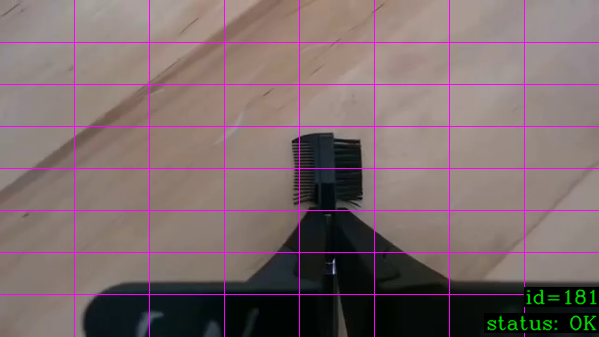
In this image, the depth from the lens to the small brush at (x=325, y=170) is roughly 11 centimetres.
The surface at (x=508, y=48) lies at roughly 13 centimetres from the camera.
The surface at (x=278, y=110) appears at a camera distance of 12 centimetres.
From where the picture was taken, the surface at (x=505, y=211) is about 12 centimetres away.
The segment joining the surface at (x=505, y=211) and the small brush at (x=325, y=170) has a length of 7 centimetres.
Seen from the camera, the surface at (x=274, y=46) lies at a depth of 12 centimetres.
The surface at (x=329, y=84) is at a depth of 12 centimetres.
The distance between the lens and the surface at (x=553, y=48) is 13 centimetres.
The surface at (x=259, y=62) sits 12 centimetres from the camera.
